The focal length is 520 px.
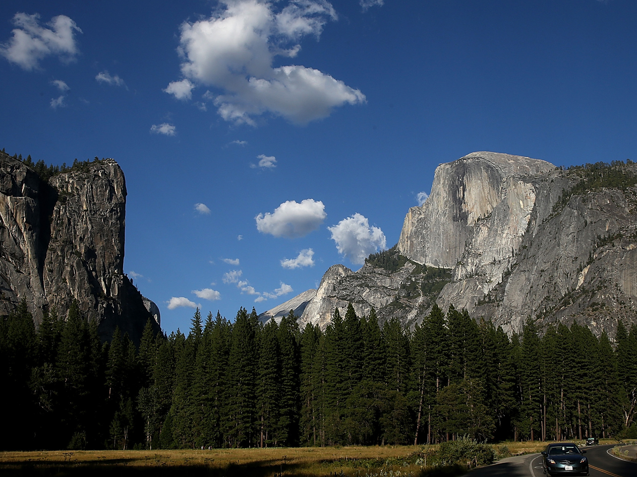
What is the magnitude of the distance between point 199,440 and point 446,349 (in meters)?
33.9

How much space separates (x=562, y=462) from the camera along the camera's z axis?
22334 millimetres

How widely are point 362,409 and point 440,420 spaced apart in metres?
9.54

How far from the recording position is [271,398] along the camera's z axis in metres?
66.6

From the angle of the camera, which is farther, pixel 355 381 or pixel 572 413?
pixel 572 413

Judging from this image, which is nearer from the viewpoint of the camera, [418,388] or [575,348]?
[418,388]

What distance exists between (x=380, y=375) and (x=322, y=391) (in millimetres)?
8059

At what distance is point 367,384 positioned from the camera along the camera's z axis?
5837cm

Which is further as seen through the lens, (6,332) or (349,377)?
(6,332)

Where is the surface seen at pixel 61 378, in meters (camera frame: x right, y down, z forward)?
(-34.09, 18.69, 70.17)

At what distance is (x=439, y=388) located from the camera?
209 ft

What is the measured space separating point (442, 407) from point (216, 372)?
30333mm

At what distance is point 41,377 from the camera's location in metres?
67.0

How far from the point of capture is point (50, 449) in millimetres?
65324

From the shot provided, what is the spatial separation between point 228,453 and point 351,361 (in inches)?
779

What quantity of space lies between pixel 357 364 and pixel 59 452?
1336 inches

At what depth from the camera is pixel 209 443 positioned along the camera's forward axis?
66.6 metres

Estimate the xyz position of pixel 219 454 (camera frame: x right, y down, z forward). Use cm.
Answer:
(-908, 2010, 4826)

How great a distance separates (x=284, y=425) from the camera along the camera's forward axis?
66.7 meters

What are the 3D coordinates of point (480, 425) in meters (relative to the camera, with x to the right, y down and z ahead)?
(17.63, 20.46, 55.49)

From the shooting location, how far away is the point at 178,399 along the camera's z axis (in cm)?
7550
